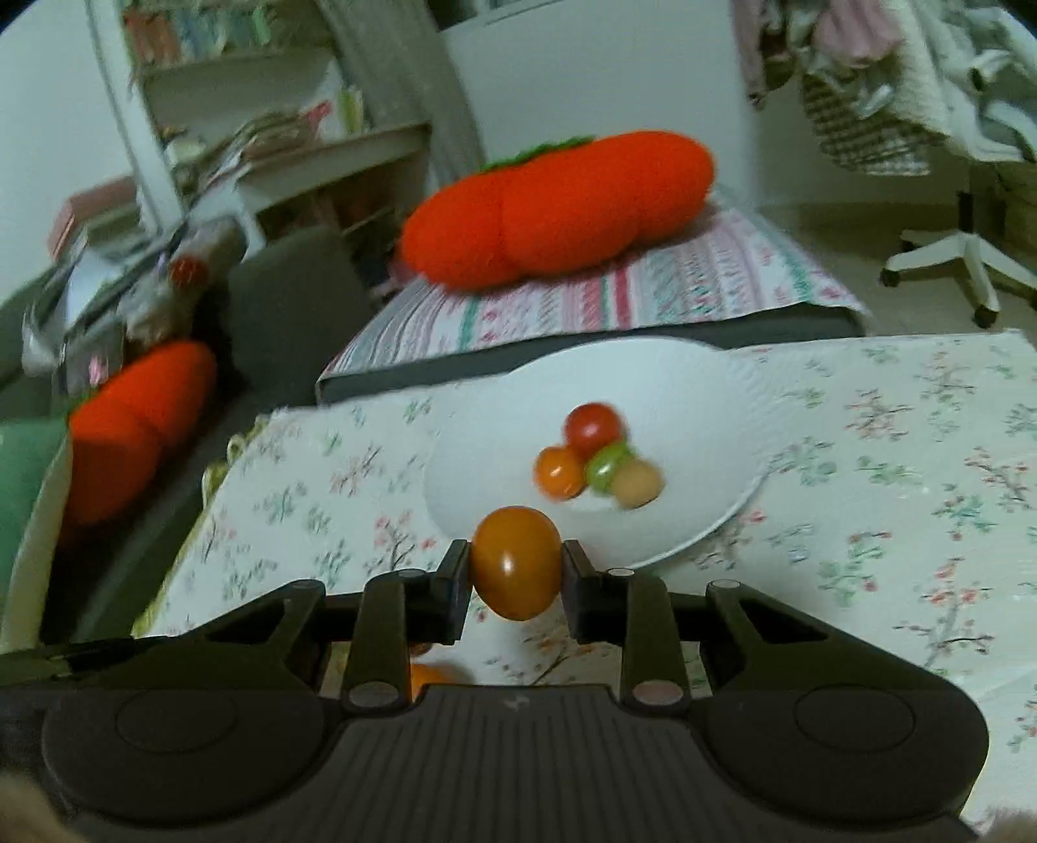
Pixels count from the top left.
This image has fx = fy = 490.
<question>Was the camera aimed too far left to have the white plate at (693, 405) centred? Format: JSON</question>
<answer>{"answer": "yes"}</answer>
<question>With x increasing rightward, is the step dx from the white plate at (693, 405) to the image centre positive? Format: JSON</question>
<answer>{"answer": "no"}</answer>
